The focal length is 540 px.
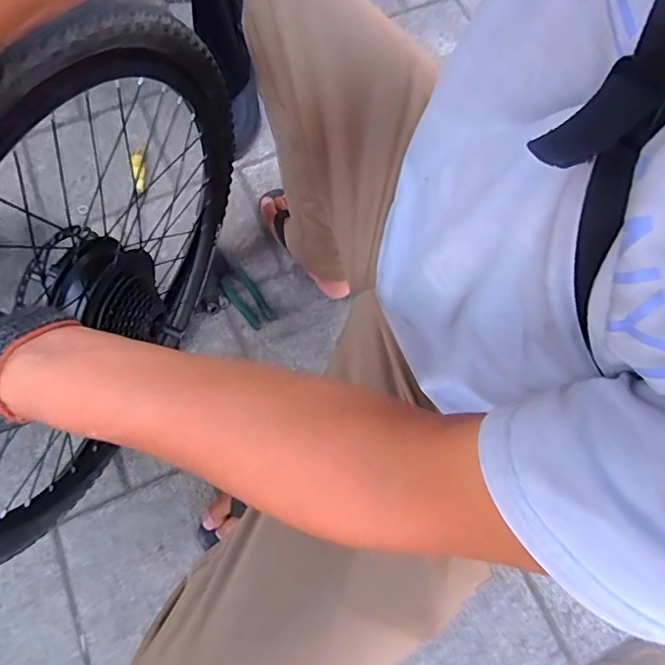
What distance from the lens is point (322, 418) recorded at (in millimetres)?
305

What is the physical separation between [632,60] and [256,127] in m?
0.950

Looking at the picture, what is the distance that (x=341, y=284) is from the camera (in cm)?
89.4

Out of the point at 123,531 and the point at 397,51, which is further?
the point at 123,531

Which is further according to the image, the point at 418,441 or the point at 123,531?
the point at 123,531

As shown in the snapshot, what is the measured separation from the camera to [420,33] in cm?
117.6

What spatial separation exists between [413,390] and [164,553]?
575 mm

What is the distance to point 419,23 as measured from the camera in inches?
46.53

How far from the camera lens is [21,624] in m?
0.802

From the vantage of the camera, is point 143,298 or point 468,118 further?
point 143,298

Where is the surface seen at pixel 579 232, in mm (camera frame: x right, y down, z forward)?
(109, -44, 235)

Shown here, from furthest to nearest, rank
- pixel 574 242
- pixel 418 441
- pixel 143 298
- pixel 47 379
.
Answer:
pixel 143 298, pixel 47 379, pixel 418 441, pixel 574 242

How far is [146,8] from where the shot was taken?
0.486 metres

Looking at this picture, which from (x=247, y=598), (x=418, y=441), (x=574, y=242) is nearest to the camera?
(x=574, y=242)

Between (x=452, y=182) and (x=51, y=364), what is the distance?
0.279 metres

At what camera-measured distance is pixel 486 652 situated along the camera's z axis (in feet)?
2.631

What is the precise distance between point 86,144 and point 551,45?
3.356 ft

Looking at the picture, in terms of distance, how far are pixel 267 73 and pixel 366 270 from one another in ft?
0.996

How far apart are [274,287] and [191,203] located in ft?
0.827

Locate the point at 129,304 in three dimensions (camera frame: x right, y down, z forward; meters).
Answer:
(-0.236, -0.033, 0.623)

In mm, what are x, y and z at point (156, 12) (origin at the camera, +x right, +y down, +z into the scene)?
(-168, -306, 498)

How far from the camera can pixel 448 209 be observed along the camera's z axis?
34.5 cm

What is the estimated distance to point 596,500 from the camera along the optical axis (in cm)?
20.1
